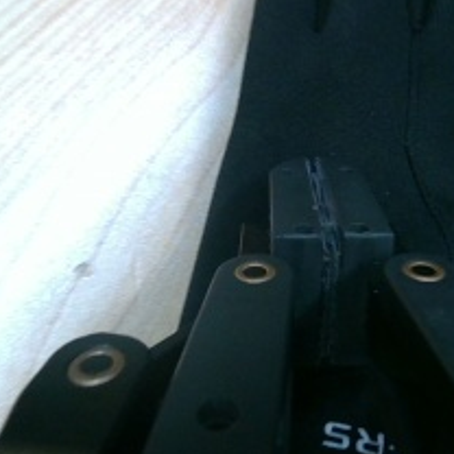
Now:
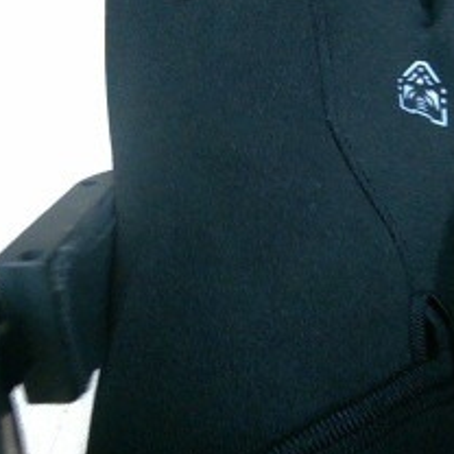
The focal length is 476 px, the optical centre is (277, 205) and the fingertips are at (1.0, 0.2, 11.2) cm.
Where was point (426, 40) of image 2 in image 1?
out of view
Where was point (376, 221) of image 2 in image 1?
[431, 223]
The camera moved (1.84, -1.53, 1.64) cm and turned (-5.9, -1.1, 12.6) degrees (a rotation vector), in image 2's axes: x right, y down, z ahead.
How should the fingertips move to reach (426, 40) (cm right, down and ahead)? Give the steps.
Same point in image 1: out of view, so can't triangulate
Estimated depth ≈ 10.2 cm
Right of the camera = (x - centre x) × depth / focal length = (426 - 277) × 10.2 / 476 = 3.2 cm
Down from the camera = (y - centre y) × depth / focal length = (40 - 205) × 10.2 / 476 = -3.5 cm
Offset = (right, down, depth) - fingertips = (3.2, -3.5, 10.2) - (1.0, 0.2, 11.2) = (2.2, -3.7, -1.0) cm
If I closed now, would that point be between the fingertips? no
